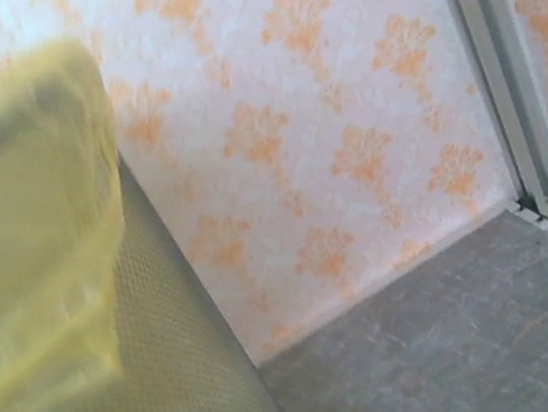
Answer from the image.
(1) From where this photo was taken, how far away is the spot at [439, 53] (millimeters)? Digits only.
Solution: 519
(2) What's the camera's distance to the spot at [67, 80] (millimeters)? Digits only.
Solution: 235
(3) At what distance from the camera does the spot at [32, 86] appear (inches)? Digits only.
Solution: 8.5
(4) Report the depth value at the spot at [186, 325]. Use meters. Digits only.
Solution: 0.273
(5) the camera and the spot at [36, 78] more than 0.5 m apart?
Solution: no
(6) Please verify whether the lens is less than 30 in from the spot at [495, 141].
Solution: yes
